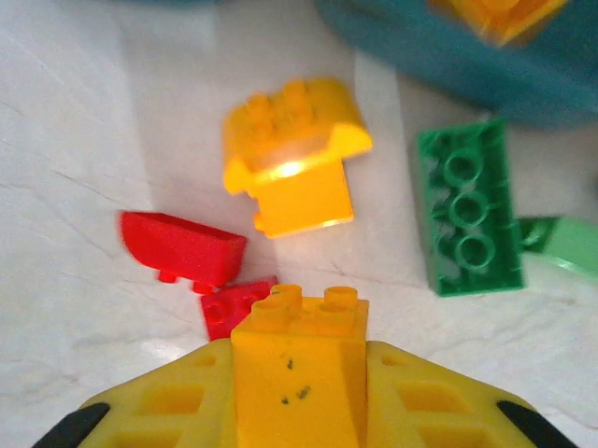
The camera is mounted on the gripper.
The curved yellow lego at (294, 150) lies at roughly 14.2 cm from the camera.
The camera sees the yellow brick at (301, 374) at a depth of 7.9 cm.
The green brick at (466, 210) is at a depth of 13.9 cm.
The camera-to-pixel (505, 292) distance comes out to 15.7 cm.
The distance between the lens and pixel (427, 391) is 7.0 cm.
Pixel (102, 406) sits 6.3 cm from the camera.
